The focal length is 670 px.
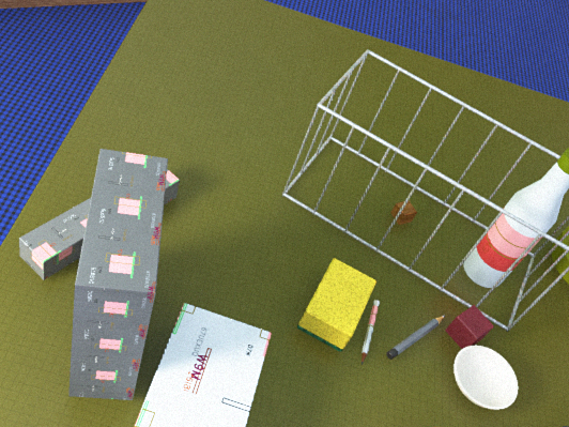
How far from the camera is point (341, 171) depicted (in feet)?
3.27

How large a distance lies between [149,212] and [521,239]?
48.9cm

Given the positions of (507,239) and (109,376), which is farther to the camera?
(507,239)

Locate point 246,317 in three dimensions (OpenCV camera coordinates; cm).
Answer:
(-4.5, 12.3, 79.3)

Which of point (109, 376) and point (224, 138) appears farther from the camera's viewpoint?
point (224, 138)

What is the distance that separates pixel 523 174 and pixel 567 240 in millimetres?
166

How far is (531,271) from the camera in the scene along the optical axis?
93.8cm

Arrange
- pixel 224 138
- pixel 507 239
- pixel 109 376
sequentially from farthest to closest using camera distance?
1. pixel 224 138
2. pixel 507 239
3. pixel 109 376

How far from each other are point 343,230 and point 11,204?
0.96 metres

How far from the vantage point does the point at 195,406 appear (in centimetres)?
64.7

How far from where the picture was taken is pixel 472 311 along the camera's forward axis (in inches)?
33.12

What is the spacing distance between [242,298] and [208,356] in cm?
13.6

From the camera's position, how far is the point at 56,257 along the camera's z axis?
2.432 ft

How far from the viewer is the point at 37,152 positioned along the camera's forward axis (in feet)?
5.51

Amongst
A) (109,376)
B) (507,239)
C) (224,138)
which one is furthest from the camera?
(224,138)

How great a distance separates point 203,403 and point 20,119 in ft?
4.31

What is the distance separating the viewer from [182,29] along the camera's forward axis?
3.662ft

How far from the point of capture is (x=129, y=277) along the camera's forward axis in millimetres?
545

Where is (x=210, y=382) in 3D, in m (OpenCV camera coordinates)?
(-0.074, 0.167, 0.666)

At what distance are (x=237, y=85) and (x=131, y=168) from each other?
47.6 centimetres

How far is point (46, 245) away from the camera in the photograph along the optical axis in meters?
0.74

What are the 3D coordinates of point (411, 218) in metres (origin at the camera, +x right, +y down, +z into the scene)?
(0.181, 0.008, 0.957)

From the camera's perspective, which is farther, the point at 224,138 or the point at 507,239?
the point at 224,138
